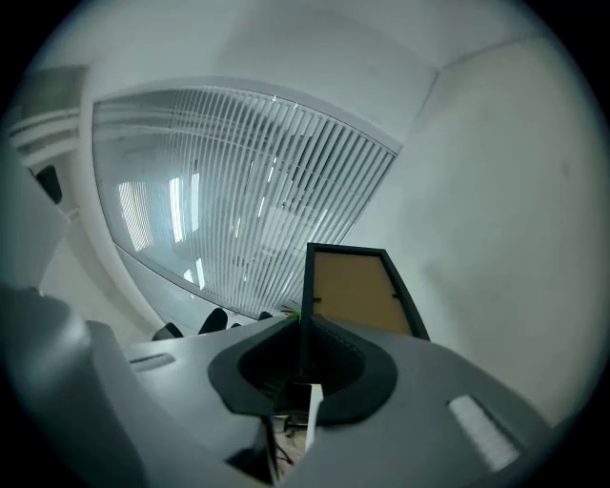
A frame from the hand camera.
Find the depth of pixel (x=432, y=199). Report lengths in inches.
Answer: 7
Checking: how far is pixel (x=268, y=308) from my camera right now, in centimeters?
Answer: 82
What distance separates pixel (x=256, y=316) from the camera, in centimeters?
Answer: 90
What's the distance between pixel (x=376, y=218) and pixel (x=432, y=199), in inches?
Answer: 6
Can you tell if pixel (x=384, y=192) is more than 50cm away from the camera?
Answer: no
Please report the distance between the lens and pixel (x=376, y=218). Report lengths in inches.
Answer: 13
